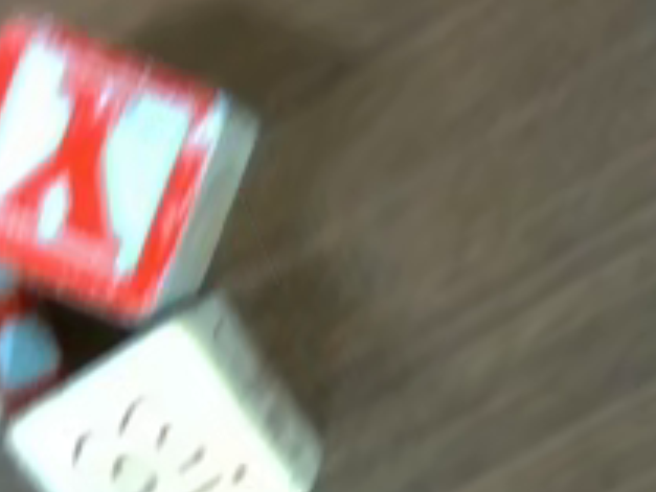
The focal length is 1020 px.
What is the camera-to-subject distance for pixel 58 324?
166mm

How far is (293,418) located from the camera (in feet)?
0.508

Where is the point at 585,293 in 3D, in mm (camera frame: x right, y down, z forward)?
(41, 8, 160)

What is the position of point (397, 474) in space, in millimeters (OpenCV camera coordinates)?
(11, 37, 163)

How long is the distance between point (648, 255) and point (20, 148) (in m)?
0.094

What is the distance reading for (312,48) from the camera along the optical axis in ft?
0.529

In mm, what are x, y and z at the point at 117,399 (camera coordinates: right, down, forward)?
(-27, 20, 135)

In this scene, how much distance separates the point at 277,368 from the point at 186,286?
0.022m

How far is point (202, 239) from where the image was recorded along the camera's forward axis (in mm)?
149

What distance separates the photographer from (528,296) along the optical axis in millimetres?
160

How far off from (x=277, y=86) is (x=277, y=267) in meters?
0.028

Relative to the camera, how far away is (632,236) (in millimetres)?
159

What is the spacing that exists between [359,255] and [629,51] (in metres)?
0.053

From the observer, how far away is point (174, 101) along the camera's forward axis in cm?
13.3

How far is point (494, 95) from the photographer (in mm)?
160

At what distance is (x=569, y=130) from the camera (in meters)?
0.159

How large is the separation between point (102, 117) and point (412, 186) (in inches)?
1.98
